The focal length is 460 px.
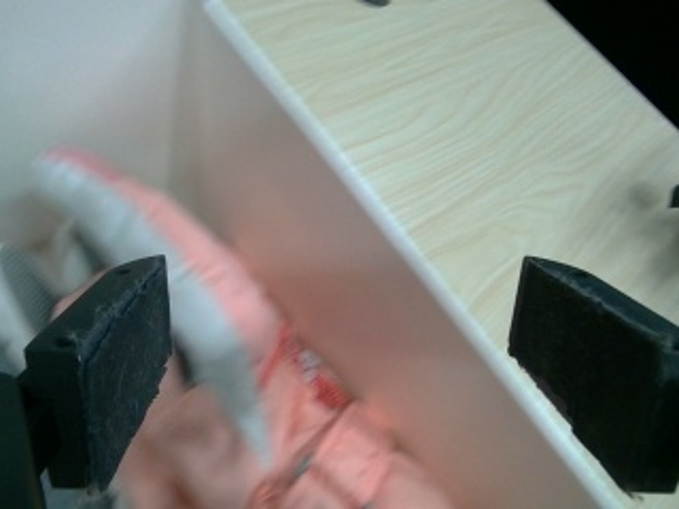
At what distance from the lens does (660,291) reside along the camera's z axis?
1.368 ft

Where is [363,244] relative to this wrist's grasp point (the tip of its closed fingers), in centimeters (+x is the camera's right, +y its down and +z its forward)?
(0.9, -1.1, 6.7)

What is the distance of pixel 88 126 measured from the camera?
0.197 m

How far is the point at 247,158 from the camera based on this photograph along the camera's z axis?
0.663ft

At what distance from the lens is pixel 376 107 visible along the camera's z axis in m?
0.390

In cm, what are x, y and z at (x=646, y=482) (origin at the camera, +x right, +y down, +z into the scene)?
(4.5, 3.4, 7.2)

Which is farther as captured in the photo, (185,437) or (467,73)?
(467,73)

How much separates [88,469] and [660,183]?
1.879 feet

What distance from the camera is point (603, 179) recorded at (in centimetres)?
46.3

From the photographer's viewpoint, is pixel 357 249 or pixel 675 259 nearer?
pixel 357 249

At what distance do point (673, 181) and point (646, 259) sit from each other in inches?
5.31

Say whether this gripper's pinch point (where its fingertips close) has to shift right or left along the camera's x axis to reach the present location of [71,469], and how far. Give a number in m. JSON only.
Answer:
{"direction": "left", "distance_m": 0.039}

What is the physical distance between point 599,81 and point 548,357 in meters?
0.566

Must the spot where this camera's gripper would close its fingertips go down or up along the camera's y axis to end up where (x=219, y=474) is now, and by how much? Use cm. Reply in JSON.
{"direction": "down", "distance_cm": 7.8}

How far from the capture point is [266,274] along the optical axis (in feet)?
0.768

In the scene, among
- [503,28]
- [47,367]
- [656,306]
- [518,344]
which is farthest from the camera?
[503,28]

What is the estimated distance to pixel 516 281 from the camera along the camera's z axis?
1.177 ft

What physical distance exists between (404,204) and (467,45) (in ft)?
0.772

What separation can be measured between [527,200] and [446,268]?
12.1 centimetres

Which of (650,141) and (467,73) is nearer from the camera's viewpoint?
(467,73)

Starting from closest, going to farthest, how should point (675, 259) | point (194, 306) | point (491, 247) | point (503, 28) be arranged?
point (194, 306) → point (491, 247) → point (675, 259) → point (503, 28)

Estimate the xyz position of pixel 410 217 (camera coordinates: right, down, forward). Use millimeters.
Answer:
(52, -28, 348)

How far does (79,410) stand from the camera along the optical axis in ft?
0.201

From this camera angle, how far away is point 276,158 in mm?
190

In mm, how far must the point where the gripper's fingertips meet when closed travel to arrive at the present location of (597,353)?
56

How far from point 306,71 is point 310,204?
0.759 feet

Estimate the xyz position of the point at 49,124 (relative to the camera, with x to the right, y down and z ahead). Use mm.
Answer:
(-123, -55, 184)
